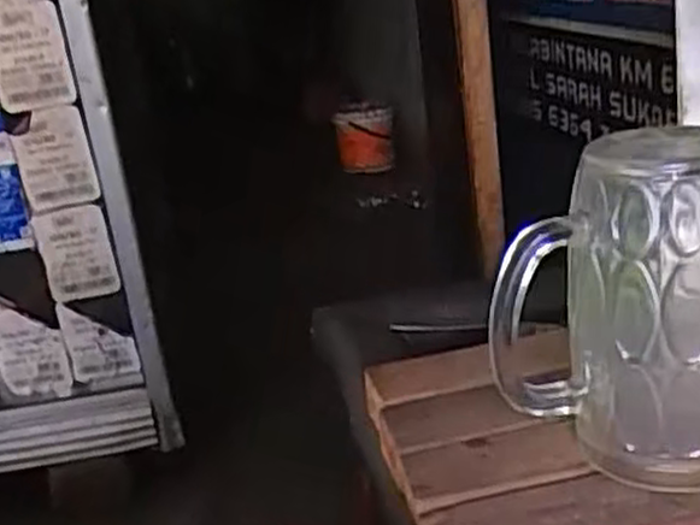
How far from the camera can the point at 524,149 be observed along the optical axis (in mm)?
1506

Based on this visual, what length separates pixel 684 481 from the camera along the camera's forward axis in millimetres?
347

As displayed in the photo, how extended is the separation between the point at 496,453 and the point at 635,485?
0.200 feet

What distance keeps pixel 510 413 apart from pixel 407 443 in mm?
49

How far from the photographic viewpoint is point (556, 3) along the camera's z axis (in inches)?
51.64

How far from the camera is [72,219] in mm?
1025

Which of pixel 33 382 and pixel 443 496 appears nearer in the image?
pixel 443 496

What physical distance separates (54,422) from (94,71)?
0.424 metres

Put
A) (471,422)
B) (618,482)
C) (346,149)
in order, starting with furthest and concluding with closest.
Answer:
1. (346,149)
2. (471,422)
3. (618,482)

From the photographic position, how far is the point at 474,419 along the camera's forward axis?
0.420 meters

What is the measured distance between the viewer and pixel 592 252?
1.116 feet

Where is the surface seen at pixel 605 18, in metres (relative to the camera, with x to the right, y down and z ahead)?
(0.335, -0.320, 1.192)

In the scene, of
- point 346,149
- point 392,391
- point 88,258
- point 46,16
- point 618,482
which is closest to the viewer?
point 618,482

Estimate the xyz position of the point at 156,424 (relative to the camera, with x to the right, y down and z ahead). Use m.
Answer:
(-0.238, 0.199, 1.115)

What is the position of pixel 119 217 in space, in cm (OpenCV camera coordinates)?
(-26.1, -5.1, 103.3)

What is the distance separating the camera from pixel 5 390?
3.568 feet

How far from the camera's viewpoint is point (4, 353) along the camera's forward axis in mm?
1072

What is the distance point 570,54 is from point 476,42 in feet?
0.438

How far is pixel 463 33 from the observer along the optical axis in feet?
4.297

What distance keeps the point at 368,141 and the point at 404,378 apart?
88.77 inches

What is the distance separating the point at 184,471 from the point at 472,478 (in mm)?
803

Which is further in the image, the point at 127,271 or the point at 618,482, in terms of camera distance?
the point at 127,271

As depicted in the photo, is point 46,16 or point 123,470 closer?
point 46,16
